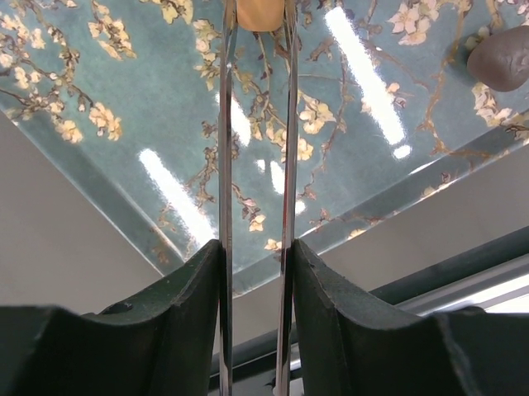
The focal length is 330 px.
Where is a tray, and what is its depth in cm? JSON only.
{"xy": [124, 73], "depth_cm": 20.2}
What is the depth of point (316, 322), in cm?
8.3
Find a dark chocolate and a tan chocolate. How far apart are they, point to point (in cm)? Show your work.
Dark chocolate: at (501, 57), depth ~ 16.2 cm
Tan chocolate: at (260, 12), depth ~ 14.9 cm
Difference in the image plane ~ 12.2 cm
Depth difference = 16.2 - 14.9 = 1.3 cm
Straight-line distance = sqrt(difference in the image plane**2 + depth difference**2) = sqrt(12.2**2 + 1.3**2) = 12.3 cm
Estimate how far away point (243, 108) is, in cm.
20.5
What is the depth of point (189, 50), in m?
0.19
